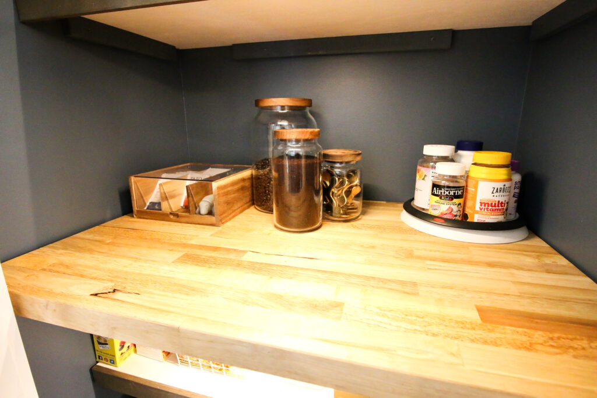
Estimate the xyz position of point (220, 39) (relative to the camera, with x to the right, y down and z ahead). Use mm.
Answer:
(-238, -484, 965)

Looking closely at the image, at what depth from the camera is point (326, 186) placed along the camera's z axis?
86cm

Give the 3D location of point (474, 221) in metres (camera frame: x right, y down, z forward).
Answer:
(0.40, 0.05, 0.72)

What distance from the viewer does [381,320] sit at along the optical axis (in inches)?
17.9

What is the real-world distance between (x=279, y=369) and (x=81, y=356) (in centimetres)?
69

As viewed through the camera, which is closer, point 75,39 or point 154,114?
point 75,39

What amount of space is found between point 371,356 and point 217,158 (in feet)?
3.01

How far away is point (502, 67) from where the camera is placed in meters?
0.86

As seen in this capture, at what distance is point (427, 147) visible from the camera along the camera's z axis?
32.2 inches

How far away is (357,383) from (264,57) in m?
0.93

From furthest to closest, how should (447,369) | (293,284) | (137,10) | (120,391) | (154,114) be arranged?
(154,114) → (120,391) → (137,10) → (293,284) → (447,369)

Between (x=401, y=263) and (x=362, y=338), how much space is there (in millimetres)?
238

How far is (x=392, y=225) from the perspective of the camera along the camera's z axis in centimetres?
82

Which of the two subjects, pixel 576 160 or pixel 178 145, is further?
pixel 178 145

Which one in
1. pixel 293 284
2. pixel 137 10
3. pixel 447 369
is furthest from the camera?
pixel 137 10

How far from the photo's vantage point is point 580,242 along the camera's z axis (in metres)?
0.60

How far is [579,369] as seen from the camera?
367 mm

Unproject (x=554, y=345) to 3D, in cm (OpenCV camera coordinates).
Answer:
(33, 19, 41)

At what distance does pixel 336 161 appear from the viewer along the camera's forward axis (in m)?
0.82

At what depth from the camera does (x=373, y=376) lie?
38 centimetres

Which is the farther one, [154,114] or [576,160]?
[154,114]

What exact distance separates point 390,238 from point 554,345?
1.20 ft

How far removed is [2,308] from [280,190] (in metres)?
0.53
